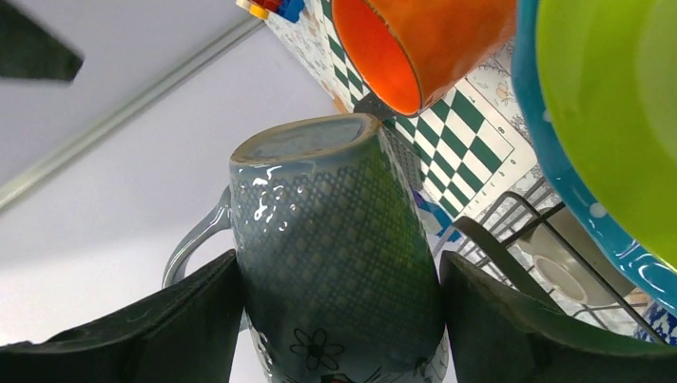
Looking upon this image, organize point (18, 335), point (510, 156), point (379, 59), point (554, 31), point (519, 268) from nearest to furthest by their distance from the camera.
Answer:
point (554, 31) < point (519, 268) < point (379, 59) < point (510, 156) < point (18, 335)

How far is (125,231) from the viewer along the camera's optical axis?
76.3 centimetres

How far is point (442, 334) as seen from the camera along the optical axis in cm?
12.5

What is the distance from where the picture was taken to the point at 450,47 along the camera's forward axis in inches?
8.67

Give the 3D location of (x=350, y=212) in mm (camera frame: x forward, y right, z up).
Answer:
(104, 3, -5)

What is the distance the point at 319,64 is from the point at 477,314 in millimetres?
667

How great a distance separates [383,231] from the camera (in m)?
0.108

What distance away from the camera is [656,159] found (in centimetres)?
13.5

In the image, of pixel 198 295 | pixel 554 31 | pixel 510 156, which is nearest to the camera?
pixel 198 295

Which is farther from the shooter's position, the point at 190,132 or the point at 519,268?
the point at 190,132

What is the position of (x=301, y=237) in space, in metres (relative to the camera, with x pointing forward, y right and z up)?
(0.104, -0.009, -0.012)

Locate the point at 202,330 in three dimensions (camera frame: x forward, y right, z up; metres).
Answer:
(0.101, -0.034, -0.035)

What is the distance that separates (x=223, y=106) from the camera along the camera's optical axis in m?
0.821

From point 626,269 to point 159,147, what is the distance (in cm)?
79.6

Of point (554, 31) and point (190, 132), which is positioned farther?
point (190, 132)

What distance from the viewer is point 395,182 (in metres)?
0.114

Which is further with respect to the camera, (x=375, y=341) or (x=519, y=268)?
(x=519, y=268)

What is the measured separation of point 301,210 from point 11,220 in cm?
91.1

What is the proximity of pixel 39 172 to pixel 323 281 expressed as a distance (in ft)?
2.885

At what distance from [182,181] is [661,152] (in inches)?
30.13

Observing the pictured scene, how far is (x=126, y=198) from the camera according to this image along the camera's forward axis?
30.71 inches

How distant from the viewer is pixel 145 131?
815mm

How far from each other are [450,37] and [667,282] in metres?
0.154
